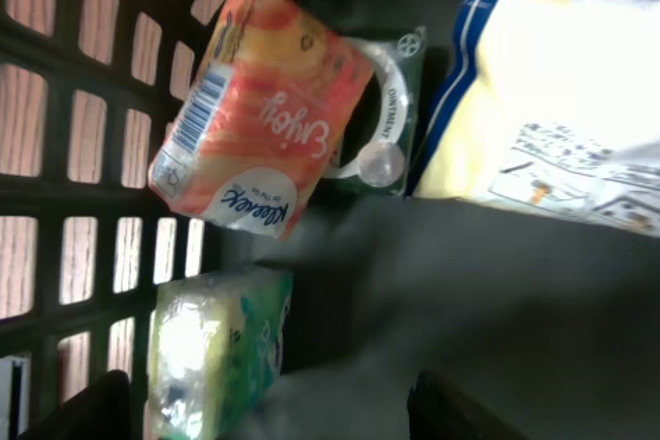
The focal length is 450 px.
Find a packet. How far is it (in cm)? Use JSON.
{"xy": [240, 165], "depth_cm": 14.7}
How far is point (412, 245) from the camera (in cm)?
19.4
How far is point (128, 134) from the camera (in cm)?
14.8
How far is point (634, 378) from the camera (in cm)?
17.4
